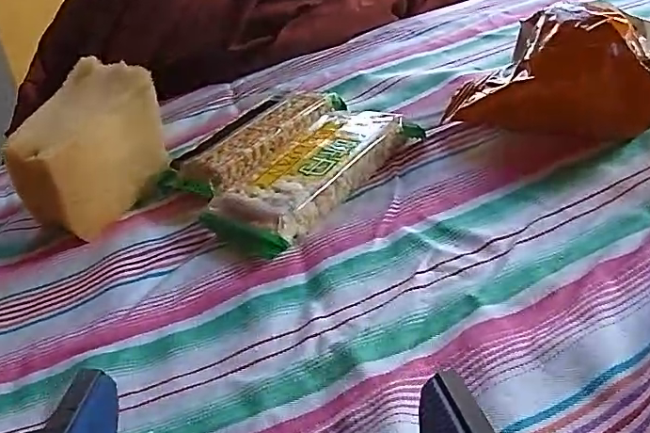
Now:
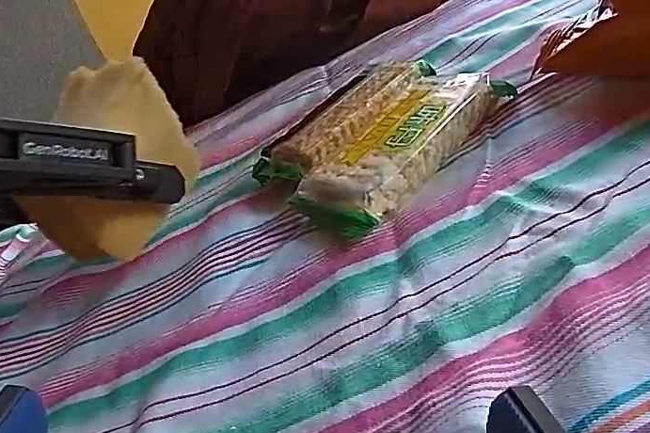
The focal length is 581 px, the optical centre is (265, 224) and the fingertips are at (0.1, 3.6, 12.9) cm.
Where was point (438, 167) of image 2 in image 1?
[347, 198]
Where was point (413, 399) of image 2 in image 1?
[332, 413]
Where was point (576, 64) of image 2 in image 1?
[485, 116]
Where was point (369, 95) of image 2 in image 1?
[281, 121]
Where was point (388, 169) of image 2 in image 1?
[301, 196]
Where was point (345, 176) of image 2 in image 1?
[258, 198]
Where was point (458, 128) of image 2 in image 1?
[368, 163]
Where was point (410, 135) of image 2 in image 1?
[323, 165]
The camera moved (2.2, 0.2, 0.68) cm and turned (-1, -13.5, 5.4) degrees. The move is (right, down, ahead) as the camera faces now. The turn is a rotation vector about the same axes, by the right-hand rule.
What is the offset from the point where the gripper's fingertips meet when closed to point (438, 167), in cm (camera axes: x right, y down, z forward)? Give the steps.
Match in image 1: (347, 198)
Lens distortion: too large to triangulate
Depth by eye: about 23.8 cm
Right of the camera: about 7.4 cm
Down from the camera: about -2.5 cm
From the fingertips = (right, down, depth) - fingertips = (7.4, -2.5, 23.8) - (0.1, 3.6, 12.9) = (7.3, -6.1, 10.9) cm
If I closed now, would that point be between the fingertips? no
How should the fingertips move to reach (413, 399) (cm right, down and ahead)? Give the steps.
Match in image 1: (332, 413)
Lens distortion: small
Without the rotation = (332, 413) rotated by (1, 13.5, -5.4) degrees = (495, 399)
Disparity in x = 495 - 413 = 82 px
Pixels from centre = 495 - 265 = 230 px
Depth = (focal length * move right - pixels from centre * move ahead) / disparity = (581 * 2.2 - 230 * 0.68) / 82 = (1278.2 - 156.4) / 82 = 1121.8 / 82 = 13.7 cm
Right of the camera: about 3.7 cm
Down from the camera: about 4.4 cm
From the fingertips = (right, down, depth) - fingertips = (3.7, 4.4, 13.7) - (0.1, 3.6, 12.9) = (3.6, 0.8, 0.8) cm
If I closed now, would that point be between the fingertips? maybe
